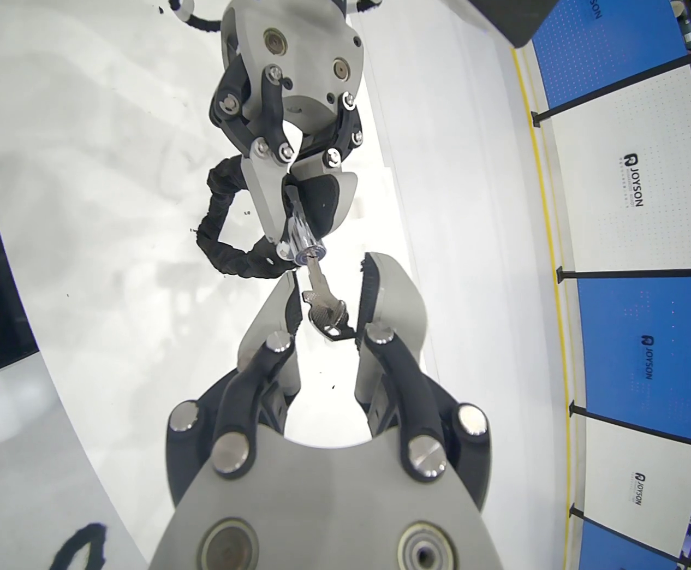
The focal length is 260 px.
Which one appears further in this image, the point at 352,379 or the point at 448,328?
the point at 448,328

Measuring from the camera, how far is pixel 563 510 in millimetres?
2843

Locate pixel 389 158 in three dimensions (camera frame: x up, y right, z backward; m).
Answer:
(0.654, 0.219, -1.321)

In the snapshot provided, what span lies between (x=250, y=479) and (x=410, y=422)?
0.04 m

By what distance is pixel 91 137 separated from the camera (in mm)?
291

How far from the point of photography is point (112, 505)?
31.7cm

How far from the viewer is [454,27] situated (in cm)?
161.8

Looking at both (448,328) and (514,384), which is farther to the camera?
(514,384)

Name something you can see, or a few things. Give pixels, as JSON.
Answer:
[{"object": "black cord", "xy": [213, 236]}]

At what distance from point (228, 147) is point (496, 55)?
2.64 metres

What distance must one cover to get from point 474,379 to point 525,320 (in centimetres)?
81.2

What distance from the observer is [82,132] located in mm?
285

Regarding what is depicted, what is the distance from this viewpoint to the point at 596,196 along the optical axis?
2099mm

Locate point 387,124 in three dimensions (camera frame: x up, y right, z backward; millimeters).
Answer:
(832, 213, -1308)

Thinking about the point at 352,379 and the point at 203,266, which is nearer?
the point at 203,266

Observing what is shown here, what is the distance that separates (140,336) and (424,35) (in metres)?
2.08

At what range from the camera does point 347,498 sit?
5.4cm

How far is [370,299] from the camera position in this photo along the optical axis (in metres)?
0.10
